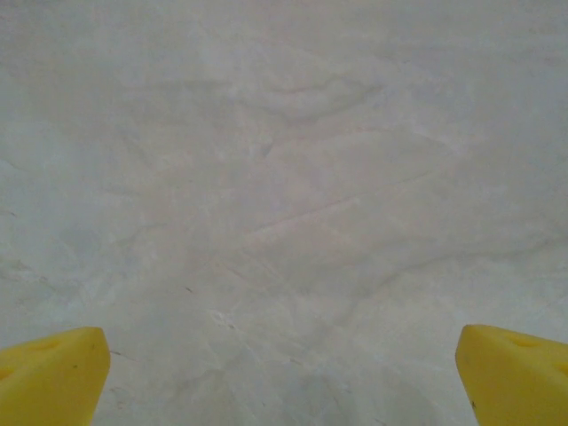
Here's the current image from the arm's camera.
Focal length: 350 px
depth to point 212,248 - 7.0 inches
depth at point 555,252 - 6.3 inches
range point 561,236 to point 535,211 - 0.6 inches
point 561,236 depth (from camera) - 6.4 inches
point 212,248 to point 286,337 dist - 2.2 inches
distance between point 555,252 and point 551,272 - 0.4 inches
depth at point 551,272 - 6.1 inches
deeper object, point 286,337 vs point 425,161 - point 425,161
